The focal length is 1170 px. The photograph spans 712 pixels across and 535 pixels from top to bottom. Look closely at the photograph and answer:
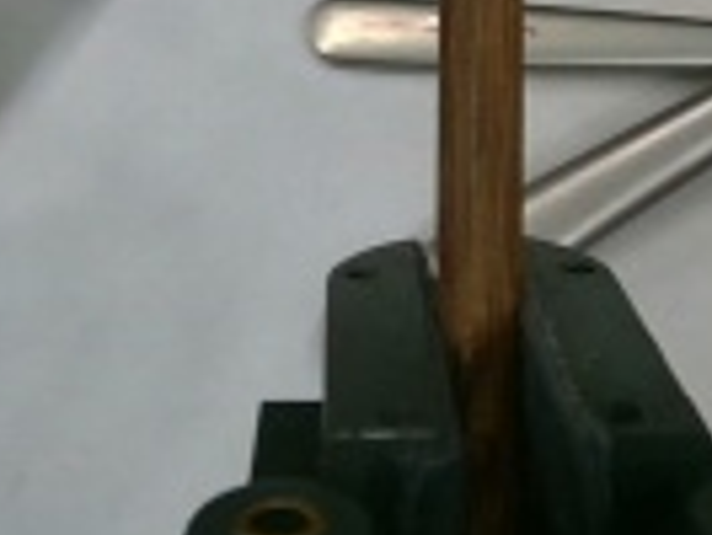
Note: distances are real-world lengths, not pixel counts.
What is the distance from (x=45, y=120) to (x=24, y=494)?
62mm

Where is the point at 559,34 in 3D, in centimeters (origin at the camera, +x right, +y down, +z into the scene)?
(3.5, -4.0, 19.8)

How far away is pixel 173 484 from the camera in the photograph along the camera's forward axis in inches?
7.22

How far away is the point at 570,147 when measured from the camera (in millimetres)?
197

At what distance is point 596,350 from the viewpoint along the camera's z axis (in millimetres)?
87

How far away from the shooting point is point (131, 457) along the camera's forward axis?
0.184m

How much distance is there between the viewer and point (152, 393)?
0.186 meters

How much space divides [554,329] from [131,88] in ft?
0.411

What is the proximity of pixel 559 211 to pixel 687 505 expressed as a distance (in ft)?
0.402

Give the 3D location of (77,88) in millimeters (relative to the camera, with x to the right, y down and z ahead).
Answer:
(-47, -30, 198)

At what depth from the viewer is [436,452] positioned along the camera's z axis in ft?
0.250

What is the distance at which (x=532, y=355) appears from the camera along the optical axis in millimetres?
89

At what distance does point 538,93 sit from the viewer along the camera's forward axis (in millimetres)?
198

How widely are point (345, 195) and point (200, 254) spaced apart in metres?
0.026

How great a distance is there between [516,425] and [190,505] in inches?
4.03

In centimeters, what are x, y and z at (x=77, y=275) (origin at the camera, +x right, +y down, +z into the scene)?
(-4.5, 0.1, 19.0)

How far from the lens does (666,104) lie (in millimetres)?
198
